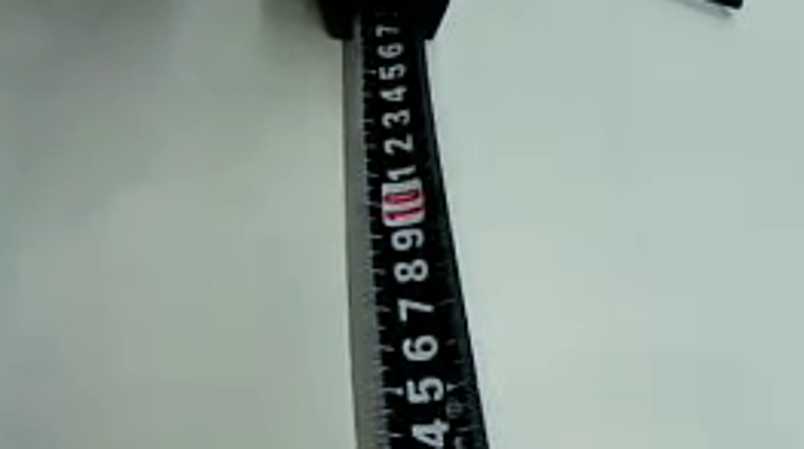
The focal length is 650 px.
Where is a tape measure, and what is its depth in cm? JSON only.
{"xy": [432, 444], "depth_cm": 13.0}
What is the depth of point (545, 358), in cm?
15.6
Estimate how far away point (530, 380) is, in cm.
15.2
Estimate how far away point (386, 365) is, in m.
0.14
